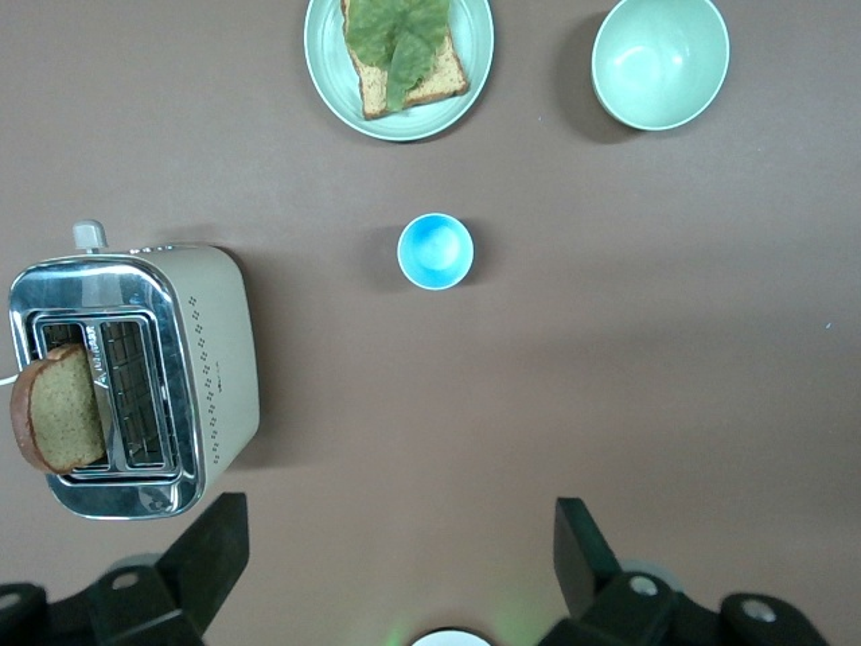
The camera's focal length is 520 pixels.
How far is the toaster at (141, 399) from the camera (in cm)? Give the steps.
Actual size ≈ 25.0 cm
Endpoints: (121, 253), (158, 517)
Size in pixels = √((158 - 121)² + (517 - 253)²) = 267 px
Distance = focal length × actual size / size in pixels = 520 × 25.0 / 267 = 48.7 cm
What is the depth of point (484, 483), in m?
0.67
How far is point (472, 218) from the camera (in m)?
0.60
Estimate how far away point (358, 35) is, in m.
0.54
